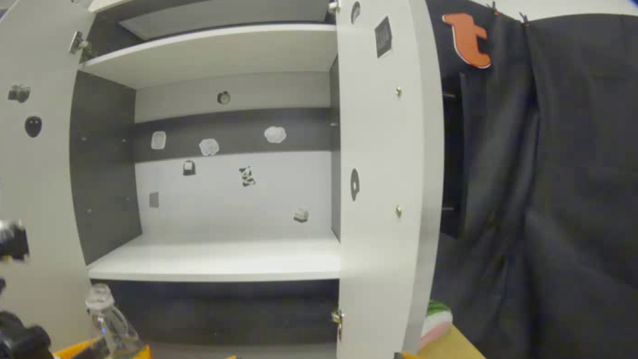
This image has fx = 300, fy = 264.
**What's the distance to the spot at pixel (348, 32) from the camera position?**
About 14.4 inches from the camera.

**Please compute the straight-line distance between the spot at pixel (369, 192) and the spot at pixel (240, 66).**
I get 19.7 inches.

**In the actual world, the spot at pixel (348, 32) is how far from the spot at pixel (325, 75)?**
About 13.2 inches apart.

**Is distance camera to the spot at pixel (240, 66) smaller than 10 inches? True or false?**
false

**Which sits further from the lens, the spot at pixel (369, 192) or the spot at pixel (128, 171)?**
The spot at pixel (128, 171) is more distant.

